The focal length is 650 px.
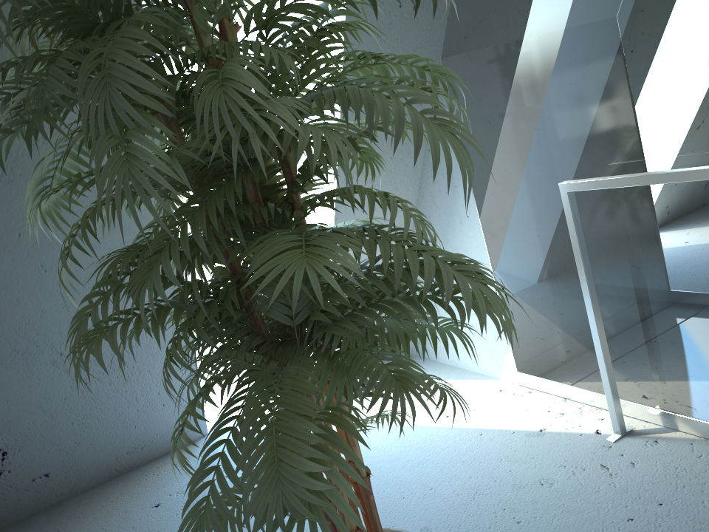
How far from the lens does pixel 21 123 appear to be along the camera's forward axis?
40.9 inches

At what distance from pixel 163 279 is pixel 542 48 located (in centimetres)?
149

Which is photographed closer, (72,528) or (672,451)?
(672,451)

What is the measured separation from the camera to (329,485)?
91 cm

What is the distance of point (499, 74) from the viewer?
2.26 m

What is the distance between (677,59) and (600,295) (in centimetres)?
81

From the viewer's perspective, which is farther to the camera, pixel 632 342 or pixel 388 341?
pixel 632 342

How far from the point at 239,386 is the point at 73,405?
1.54 m

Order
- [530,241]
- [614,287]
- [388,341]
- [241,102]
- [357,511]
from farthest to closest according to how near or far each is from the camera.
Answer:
[530,241]
[614,287]
[357,511]
[388,341]
[241,102]

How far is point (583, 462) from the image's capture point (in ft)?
6.80

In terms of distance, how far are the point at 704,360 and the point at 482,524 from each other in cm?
81

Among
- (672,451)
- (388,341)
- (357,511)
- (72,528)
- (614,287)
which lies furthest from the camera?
(72,528)

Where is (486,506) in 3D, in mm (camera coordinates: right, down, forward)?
(399, 728, 1992)

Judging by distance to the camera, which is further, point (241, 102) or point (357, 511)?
point (357, 511)

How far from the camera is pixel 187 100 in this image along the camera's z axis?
1.33 m

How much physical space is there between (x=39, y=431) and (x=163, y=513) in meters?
0.58

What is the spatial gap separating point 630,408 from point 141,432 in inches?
78.9

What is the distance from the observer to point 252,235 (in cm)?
126

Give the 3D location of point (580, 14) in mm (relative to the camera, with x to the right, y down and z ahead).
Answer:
(655, -731, 1908)

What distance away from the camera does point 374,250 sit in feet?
3.50

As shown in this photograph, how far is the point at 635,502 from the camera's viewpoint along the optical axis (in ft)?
5.97

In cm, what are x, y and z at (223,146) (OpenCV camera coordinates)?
(-23, -21, 115)

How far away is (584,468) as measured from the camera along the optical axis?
204 cm
